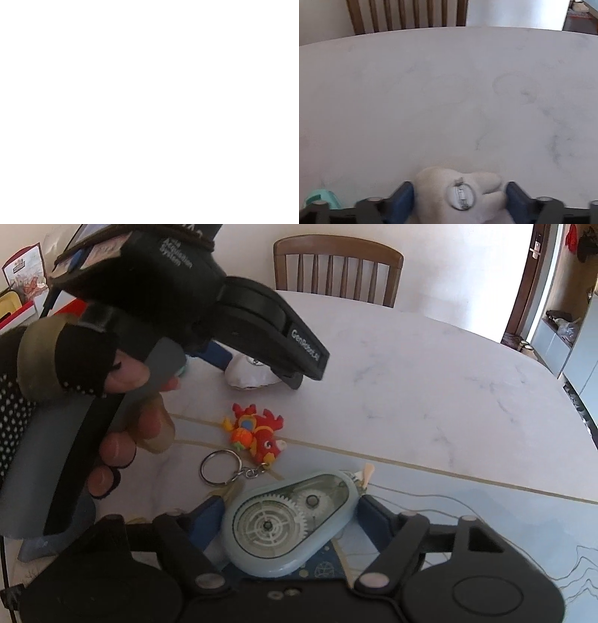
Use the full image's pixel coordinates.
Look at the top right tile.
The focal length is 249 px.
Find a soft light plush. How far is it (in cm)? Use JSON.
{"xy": [452, 211], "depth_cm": 13.1}
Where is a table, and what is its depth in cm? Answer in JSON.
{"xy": [428, 92], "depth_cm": 23.0}
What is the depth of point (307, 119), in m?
0.204
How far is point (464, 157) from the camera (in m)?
0.187
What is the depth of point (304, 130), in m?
0.197
